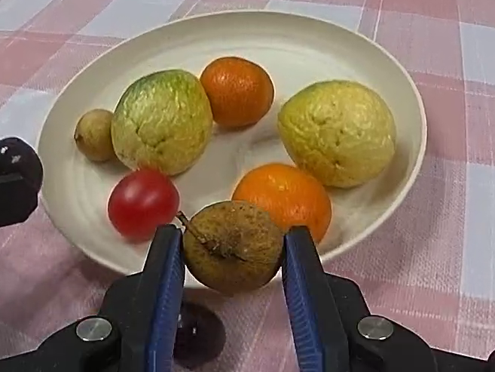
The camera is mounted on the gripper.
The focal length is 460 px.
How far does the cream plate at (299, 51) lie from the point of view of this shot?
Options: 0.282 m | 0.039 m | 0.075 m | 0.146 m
0.282 m
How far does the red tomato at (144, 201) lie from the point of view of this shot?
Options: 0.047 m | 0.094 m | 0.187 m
0.187 m
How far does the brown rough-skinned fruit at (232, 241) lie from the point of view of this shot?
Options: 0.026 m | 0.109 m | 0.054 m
0.109 m
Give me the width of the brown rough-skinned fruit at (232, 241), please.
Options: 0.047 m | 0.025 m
0.025 m
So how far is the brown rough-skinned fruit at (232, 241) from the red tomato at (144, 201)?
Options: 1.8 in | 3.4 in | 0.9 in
3.4 in
